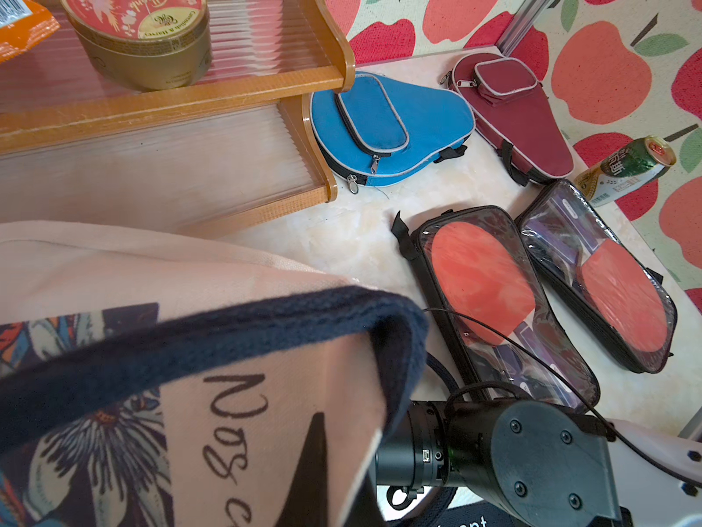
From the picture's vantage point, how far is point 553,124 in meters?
0.565

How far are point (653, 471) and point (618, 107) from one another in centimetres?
68.0

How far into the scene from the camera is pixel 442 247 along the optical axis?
411 millimetres

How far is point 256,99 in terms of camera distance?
0.815 feet

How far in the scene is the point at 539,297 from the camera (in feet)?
1.408

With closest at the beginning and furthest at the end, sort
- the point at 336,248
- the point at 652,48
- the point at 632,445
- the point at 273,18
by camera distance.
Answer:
the point at 632,445, the point at 273,18, the point at 336,248, the point at 652,48

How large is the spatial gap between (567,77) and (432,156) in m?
0.437

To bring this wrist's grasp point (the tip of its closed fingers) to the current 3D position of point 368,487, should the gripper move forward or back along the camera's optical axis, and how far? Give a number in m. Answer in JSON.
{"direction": "back", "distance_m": 0.029}

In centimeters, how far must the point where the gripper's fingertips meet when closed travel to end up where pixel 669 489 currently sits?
21.1

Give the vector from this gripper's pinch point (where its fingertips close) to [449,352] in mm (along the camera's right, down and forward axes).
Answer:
(132, 58, 298)

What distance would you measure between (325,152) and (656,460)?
40.0 centimetres

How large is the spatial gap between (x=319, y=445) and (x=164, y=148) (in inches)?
16.31

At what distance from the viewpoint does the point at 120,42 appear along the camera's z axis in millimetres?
183

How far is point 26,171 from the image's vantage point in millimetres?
302

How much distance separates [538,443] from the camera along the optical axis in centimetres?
16.7

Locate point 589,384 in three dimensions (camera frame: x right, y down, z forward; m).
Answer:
(0.296, 0.142, 0.402)

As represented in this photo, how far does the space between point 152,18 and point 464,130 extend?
0.444 meters

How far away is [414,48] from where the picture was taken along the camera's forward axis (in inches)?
23.74

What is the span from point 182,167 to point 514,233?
0.466m

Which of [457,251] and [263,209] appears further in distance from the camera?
[457,251]

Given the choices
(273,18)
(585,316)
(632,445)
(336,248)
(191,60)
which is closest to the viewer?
(632,445)

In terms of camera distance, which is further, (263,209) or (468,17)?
(468,17)

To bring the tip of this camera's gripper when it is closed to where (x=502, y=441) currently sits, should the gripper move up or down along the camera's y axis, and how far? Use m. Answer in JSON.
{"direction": "down", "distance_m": 0.039}

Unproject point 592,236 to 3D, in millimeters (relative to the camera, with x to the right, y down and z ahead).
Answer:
(375, -41, 499)

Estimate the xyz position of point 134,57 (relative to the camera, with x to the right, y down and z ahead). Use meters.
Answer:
(-0.154, -0.136, 0.192)

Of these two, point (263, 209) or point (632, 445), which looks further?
point (263, 209)

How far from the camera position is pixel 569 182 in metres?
0.511
